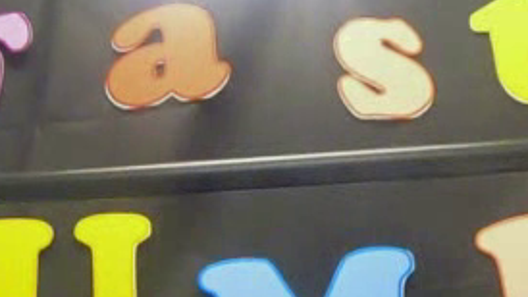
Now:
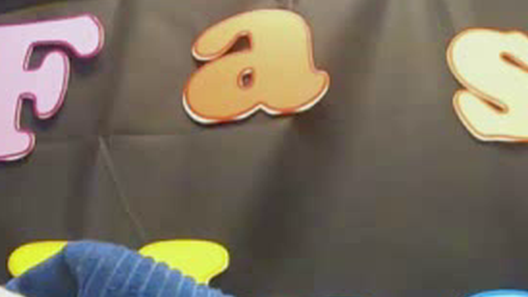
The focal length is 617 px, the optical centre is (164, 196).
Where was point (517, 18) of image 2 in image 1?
[398, 5]
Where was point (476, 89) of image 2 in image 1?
[358, 73]
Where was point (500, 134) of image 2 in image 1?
[376, 113]
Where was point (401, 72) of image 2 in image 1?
[294, 58]
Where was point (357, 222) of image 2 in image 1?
[257, 192]
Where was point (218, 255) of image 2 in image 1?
[141, 224]
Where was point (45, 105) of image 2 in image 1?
out of view
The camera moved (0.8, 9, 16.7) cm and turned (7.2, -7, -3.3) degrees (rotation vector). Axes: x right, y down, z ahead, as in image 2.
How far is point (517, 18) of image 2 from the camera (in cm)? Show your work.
Match in image 1: (398, 5)
Lens distortion: too large to triangulate
Depth ≈ 88.2 cm
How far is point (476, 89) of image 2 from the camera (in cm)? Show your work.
Match in image 1: (358, 73)
Lens distortion: too large to triangulate
Depth ≈ 84.6 cm
